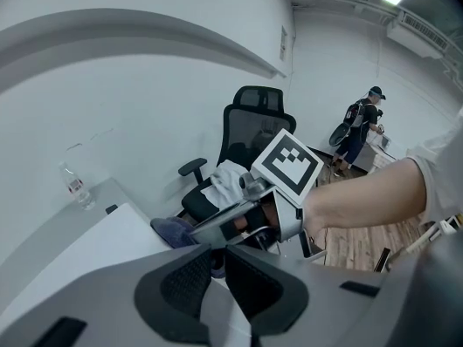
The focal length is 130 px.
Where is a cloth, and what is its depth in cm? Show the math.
Pixel: (224, 193)
Edges: (211, 203), (243, 167)
Size in the image = √((243 − 211)² + (203 − 167)²) = 48 px
Real size ≈ 35.5 cm
Distance from the camera = focal length × real size ÷ size in the image = 130 × 35.5 ÷ 48 = 96.1 cm
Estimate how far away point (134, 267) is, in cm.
6.4
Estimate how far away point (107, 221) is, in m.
0.129
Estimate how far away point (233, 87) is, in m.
1.155
